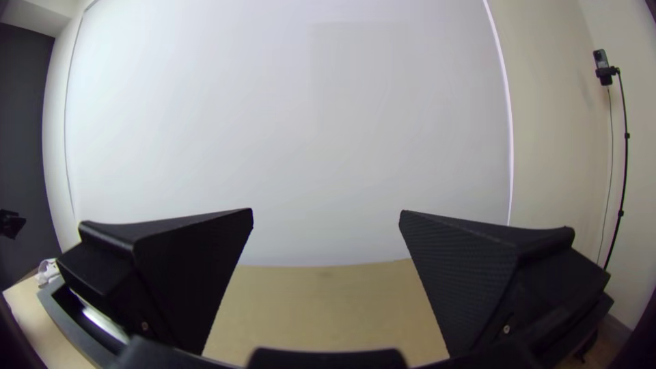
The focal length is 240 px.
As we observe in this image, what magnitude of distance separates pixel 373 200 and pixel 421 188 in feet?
0.411

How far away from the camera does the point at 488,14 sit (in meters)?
0.481

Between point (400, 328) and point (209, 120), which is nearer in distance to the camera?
point (400, 328)

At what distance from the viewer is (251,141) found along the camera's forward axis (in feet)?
1.835

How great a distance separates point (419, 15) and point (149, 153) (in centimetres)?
86.3

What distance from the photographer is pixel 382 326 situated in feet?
1.014

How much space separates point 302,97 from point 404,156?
0.919 ft

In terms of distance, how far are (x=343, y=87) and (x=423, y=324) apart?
0.518 meters

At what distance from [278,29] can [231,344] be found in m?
0.674

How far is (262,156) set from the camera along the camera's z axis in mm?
562

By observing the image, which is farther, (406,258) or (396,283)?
(406,258)

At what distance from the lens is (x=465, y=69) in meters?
0.510

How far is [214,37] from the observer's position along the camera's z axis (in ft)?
1.728

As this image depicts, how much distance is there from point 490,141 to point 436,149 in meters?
0.178

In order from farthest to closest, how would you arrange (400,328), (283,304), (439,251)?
(283,304), (400,328), (439,251)

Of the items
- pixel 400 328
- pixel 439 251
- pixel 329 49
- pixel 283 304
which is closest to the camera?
pixel 439 251

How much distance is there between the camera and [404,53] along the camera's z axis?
515 mm

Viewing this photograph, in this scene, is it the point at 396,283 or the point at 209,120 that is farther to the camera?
the point at 209,120

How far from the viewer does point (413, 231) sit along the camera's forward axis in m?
0.094

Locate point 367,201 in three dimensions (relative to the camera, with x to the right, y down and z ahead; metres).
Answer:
(0.098, 0.112, 0.559)

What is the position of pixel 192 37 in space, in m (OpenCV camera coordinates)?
(-0.383, -0.337, 0.527)

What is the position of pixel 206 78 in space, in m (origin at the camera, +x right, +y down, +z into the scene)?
(-0.322, -0.207, 0.543)

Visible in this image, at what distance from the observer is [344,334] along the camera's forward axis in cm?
30.0
